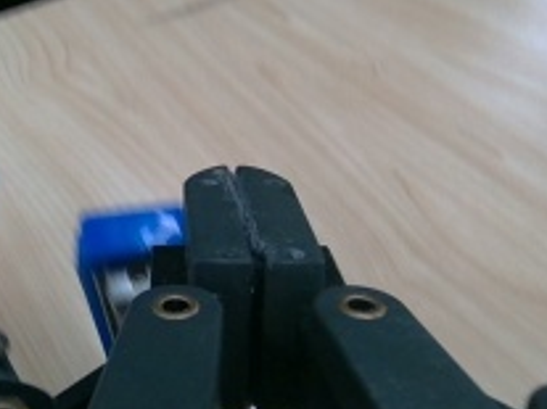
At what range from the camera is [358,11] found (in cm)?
43.1

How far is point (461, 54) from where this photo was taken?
0.40 meters

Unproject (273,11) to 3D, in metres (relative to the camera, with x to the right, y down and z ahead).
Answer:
(-0.001, -0.142, 0.423)

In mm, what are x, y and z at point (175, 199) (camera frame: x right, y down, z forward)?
(-51, -3, 295)

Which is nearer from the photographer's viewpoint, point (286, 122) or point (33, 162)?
point (33, 162)

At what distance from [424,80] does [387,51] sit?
1.45 inches

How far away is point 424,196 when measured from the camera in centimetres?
31.1

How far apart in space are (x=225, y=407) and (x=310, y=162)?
0.25 m

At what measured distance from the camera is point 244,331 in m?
0.08

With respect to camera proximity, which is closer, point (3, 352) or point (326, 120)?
point (3, 352)

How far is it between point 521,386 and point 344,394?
8.20 inches

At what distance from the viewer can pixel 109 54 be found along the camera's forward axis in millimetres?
377

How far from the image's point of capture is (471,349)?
0.837ft

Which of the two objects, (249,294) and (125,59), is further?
(125,59)

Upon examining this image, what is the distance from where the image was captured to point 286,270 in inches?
3.08

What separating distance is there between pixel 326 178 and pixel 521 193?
3.93 inches

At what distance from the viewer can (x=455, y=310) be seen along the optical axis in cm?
26.7

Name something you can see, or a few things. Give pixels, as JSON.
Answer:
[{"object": "blue lid", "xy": [136, 233]}]
